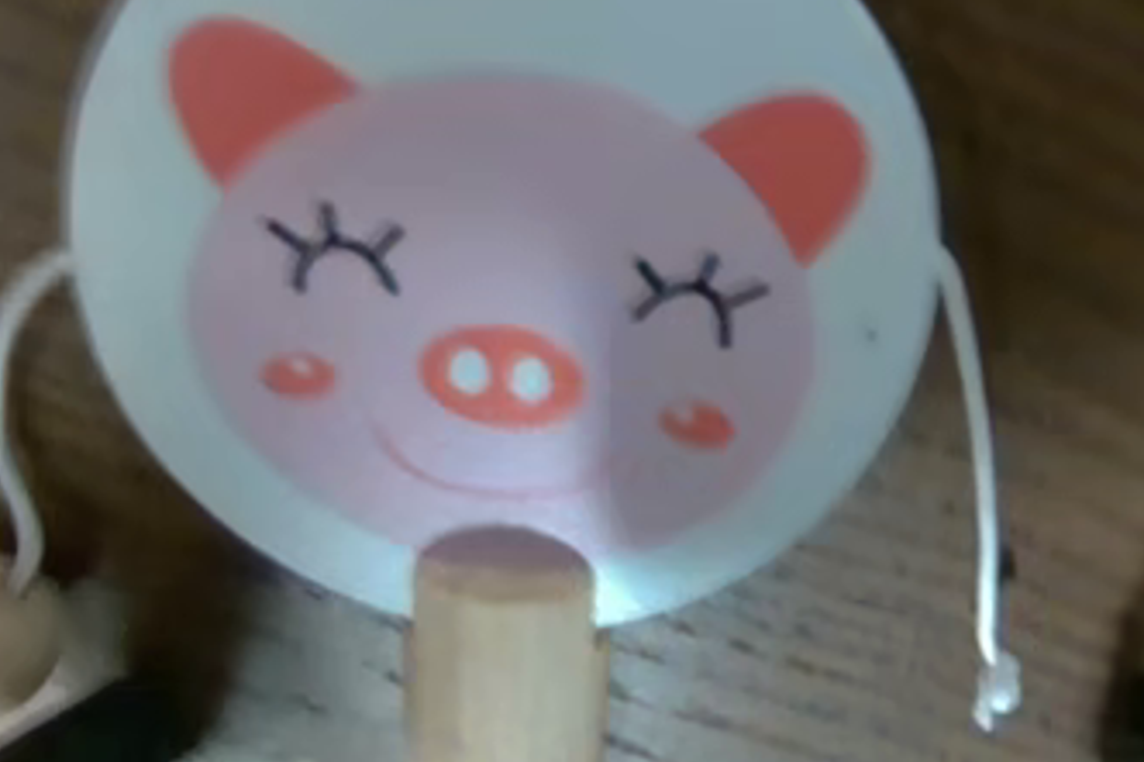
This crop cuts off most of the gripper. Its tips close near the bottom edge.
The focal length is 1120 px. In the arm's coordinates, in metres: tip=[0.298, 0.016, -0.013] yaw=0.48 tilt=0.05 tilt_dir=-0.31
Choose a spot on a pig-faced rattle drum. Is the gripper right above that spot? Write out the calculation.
Pig-faced rattle drum: pixel (508, 263)
Spot straight below the gripper: (607, 735)
Error right in the picture ~ -0.006 m
Error up in the picture ~ 0.048 m
Picture right, in the arm's axes = (cos(yaw), sin(yaw)) = (cos(0.48), sin(0.48)) = (0.887, 0.462)
Picture up, in the arm's axes = (-sin(yaw), cos(yaw)) = (-0.462, 0.887)
Move = error right * picture right + error up * picture up = -0.006 * (0.887, 0.462) + 0.048 * (-0.462, 0.887) = (-0.027, 0.040) m
New position = tip + move = (0.298, 0.016) + (-0.027, 0.040) = (0.271, 0.056) m
Length of the move = sqrt((-0.027)**2 + 0.040**2) = 0.048 m
Lined up (within 0.02 m)? 0.048 >= 0.02, so no
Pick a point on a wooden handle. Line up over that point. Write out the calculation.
Wooden handle: pixel (508, 646)
Spot straight below the gripper: (607, 735)
Error right in the picture ~ -0.006 m
Error up in the picture ~ 0.022 m
Picture right, in the arm's axes = (cos(yaw), sin(yaw)) = (cos(0.48), sin(0.48)) = (0.887, 0.462)
Picture up, in the arm's axes = (-sin(yaw), cos(yaw)) = (-0.462, 0.887)
Move = error right * picture right + error up * picture up = -0.006 * (0.887, 0.462) + 0.022 * (-0.462, 0.887) = (-0.015, 0.017) m
New position = tip + move = (0.298, 0.016) + (-0.015, 0.017) = (0.283, 0.033) m
Length of the move = sqrt((-0.015)**2 + 0.017**2) = 0.023 m
Already lined up (within 0.02 m)? 0.023 >= 0.02, so no
